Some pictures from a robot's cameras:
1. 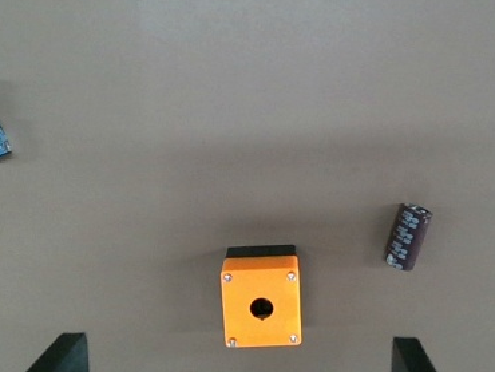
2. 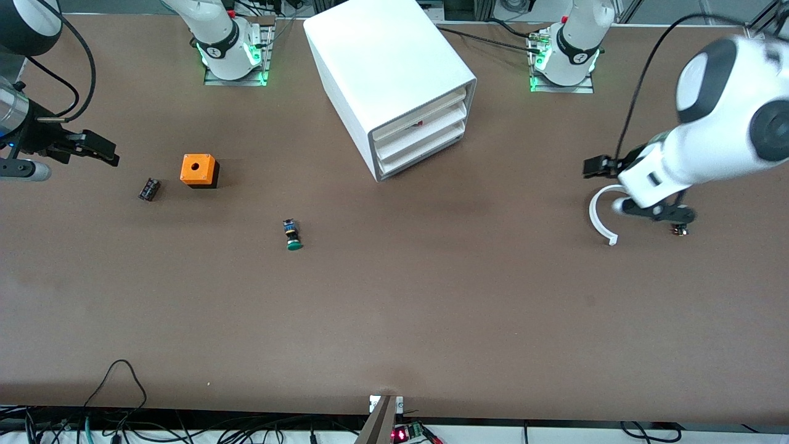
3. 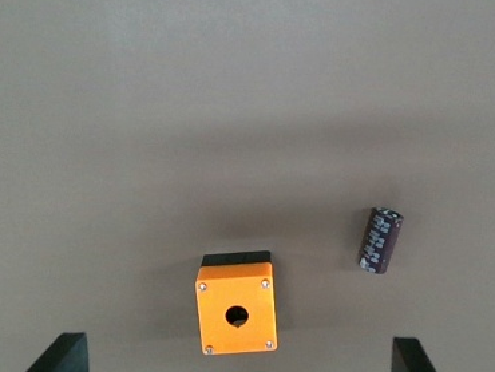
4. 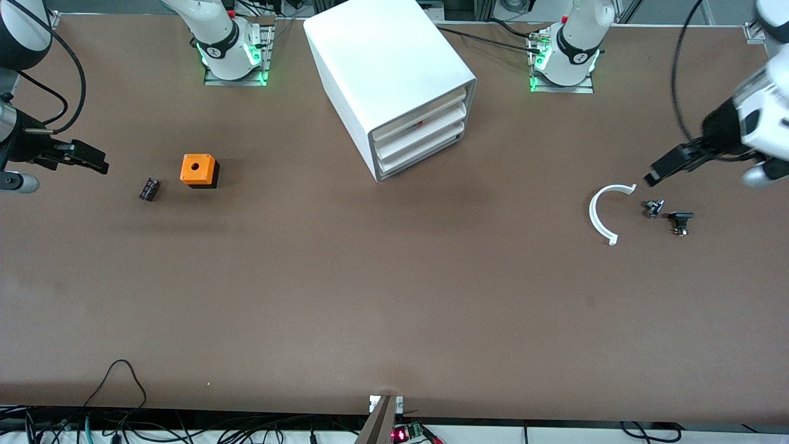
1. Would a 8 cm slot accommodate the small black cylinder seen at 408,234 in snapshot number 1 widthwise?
yes
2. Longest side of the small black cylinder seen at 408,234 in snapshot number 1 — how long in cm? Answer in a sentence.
From one end to the other, the small black cylinder seen at 408,234 in snapshot number 1 is roughly 6.5 cm.
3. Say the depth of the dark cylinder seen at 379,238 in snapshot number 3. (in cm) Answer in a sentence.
The estimated depth of the dark cylinder seen at 379,238 in snapshot number 3 from the camera is 51.9 cm.
